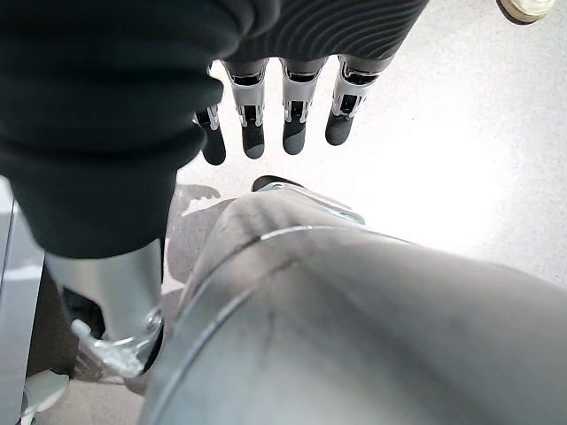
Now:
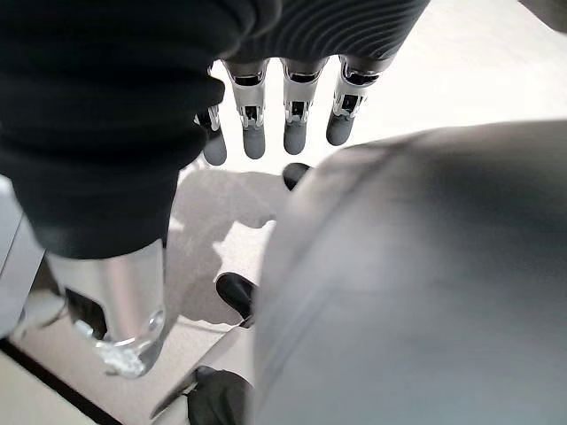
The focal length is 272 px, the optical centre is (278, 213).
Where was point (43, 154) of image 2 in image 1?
on the gripper
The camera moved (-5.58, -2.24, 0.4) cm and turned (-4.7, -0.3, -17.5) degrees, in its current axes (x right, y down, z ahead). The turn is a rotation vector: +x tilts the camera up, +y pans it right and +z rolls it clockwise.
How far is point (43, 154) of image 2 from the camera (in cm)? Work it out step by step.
In image 1: it moves with the camera, so can't triangulate
Depth ~ 4.5 cm
